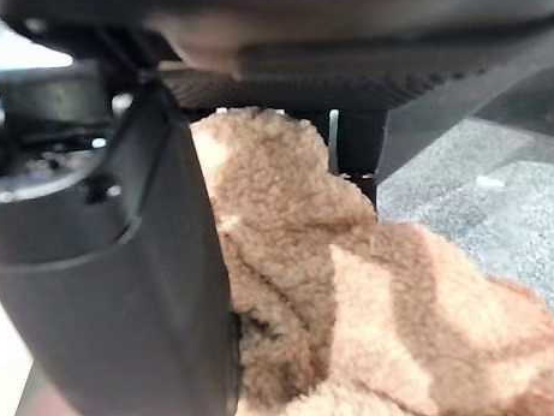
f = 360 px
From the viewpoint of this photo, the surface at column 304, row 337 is eight centimetres away.
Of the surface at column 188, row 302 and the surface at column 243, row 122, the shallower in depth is the surface at column 188, row 302.
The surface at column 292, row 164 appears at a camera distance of nine centimetres.
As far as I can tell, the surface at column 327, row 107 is nine centimetres from the camera.
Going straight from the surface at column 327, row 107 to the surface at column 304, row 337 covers five centimetres.
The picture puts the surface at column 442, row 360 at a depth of eight centimetres.
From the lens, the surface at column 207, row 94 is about eight centimetres away.
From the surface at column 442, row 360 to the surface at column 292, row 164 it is five centimetres.
